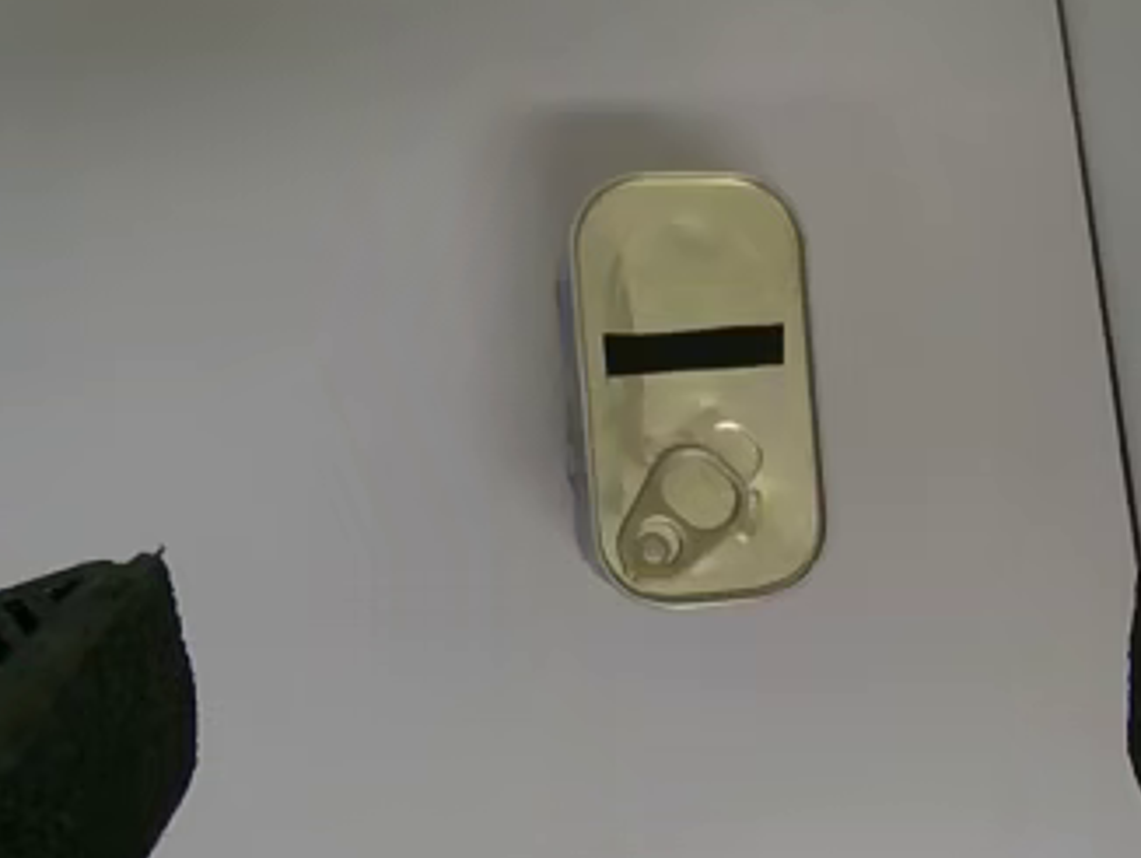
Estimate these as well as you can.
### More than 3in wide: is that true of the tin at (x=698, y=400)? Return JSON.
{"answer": false}

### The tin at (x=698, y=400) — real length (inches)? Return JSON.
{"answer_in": 3.9}

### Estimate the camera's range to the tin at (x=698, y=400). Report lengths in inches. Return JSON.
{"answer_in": 12.7}

